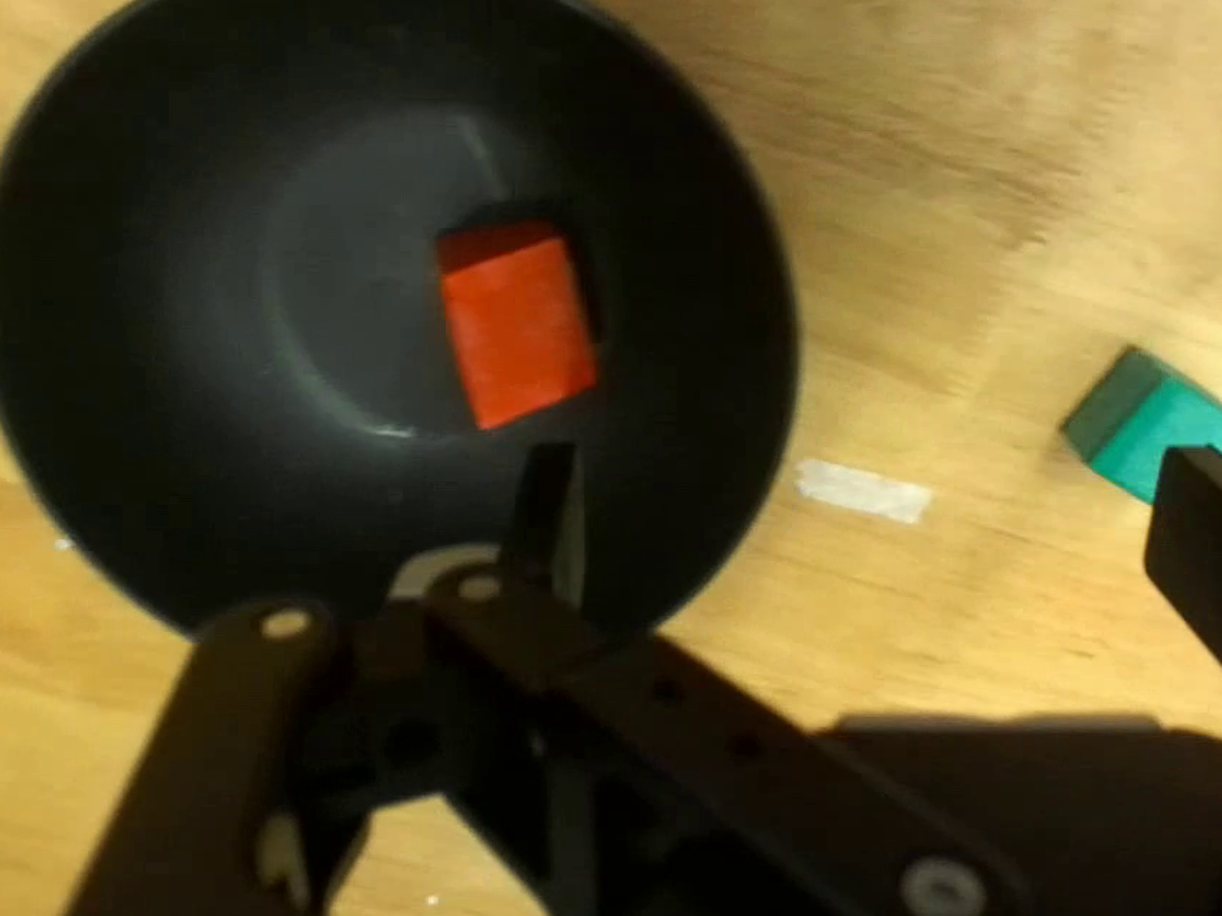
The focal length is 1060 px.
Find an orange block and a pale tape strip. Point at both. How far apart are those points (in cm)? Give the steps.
Orange block: at (524, 335), depth ≈ 26.4 cm
Pale tape strip: at (863, 489), depth ≈ 31.4 cm
Gap across the image ≈ 10.3 cm
Depth gap = 31.4 − 26.4 = 5.0 cm
Distance = √(gap across the image² + depth gap²) = √(10.3² + 5.0²) = 11.4 cm
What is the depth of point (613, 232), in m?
0.277
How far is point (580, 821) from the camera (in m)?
0.097
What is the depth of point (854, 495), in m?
0.315
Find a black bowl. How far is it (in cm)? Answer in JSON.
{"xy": [114, 300], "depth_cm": 25.6}
